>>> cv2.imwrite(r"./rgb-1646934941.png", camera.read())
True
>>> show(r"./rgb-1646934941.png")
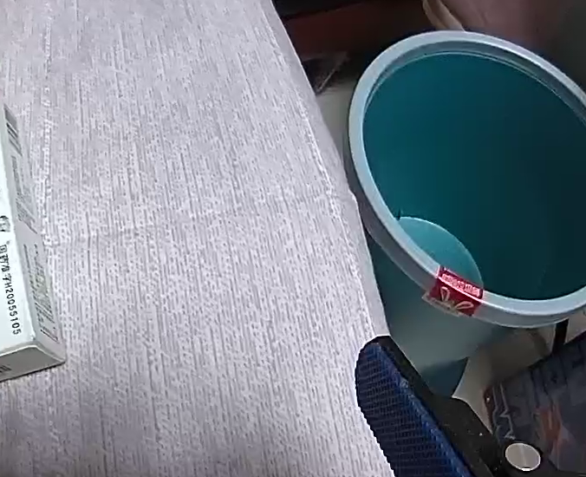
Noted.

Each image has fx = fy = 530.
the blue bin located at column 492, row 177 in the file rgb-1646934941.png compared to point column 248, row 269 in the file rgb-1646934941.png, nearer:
point column 248, row 269 in the file rgb-1646934941.png
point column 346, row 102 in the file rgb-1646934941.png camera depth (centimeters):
92.2
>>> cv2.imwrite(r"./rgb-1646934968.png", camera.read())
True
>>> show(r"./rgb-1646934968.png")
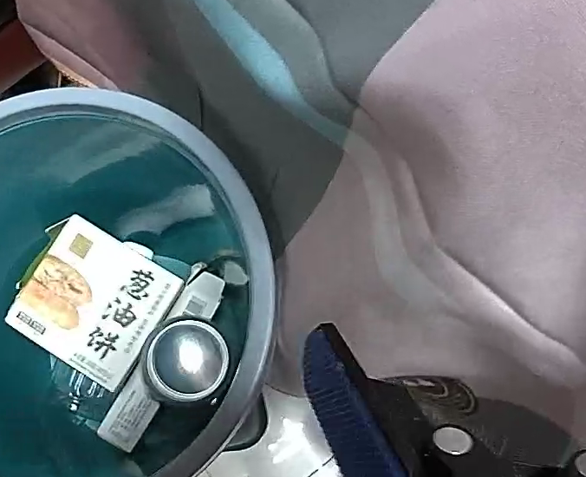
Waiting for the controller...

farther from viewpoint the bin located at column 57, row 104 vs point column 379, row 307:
bin located at column 57, row 104
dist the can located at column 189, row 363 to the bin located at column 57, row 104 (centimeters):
16.8
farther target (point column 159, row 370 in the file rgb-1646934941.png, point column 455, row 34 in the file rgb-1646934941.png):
point column 455, row 34 in the file rgb-1646934941.png
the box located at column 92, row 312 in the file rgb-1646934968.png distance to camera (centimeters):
35.1
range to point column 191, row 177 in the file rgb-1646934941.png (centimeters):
24.3
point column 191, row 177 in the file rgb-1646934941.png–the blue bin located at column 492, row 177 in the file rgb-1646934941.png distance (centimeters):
36.4
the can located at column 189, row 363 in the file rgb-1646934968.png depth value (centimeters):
30.5
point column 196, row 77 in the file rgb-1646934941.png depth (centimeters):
27.3
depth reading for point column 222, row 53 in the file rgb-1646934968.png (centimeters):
17.2
